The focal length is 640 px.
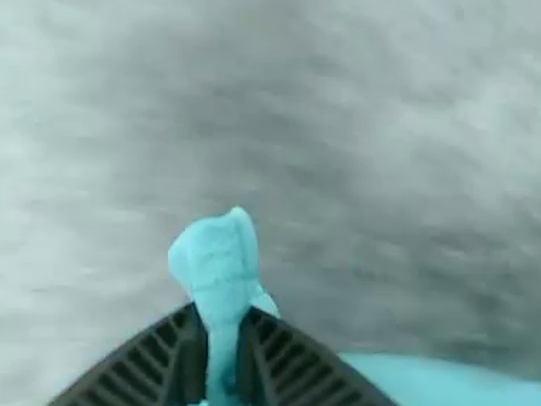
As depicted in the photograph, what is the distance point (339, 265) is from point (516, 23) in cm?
9.0

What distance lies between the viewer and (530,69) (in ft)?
0.641

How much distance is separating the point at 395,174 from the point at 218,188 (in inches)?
2.14

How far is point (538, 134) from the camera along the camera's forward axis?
195 millimetres

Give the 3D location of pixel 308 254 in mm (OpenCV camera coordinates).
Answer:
(12, 16, 197)

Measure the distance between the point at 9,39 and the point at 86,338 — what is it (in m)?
0.098

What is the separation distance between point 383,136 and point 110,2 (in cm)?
9.5

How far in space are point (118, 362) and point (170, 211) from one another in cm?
9.5

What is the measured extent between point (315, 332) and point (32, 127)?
110 millimetres

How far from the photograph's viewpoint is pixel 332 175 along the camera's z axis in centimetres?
19.8

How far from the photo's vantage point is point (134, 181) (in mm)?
201

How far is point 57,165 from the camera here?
20.3 cm

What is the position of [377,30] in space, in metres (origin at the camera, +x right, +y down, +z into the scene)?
(0.033, -0.053, 0.199)

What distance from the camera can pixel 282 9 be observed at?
20.1 centimetres

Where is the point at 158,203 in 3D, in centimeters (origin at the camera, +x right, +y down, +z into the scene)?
(-3.5, 0.0, 20.0)

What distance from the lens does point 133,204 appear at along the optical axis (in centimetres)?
20.1

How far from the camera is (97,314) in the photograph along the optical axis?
200 millimetres

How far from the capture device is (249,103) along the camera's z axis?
200mm
